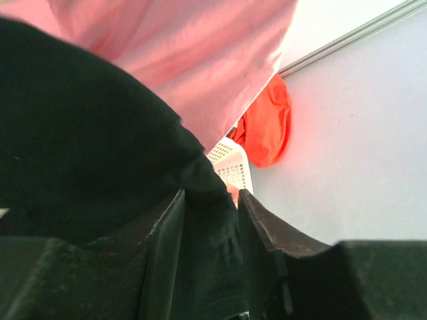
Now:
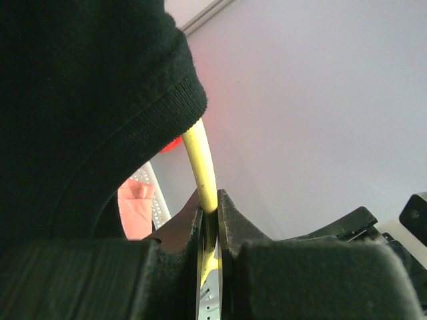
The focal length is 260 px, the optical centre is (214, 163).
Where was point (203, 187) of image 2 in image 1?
moved
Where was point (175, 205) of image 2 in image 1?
hidden
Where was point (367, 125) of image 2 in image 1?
out of view
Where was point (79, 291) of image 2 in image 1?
on the gripper
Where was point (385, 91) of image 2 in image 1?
out of view
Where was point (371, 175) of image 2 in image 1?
out of view
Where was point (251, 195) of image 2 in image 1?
[342, 231]
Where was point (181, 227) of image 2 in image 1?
on the gripper
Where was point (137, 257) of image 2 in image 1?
on the gripper
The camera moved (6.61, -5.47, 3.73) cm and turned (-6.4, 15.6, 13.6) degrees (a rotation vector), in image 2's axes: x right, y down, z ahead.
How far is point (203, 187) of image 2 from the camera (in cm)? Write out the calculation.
Match in image 1: it moved, so can't triangulate
Depth ≈ 10.5 cm
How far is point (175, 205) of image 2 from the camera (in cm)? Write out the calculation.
Match in image 1: hidden, so can't triangulate
Depth ≈ 90.7 cm
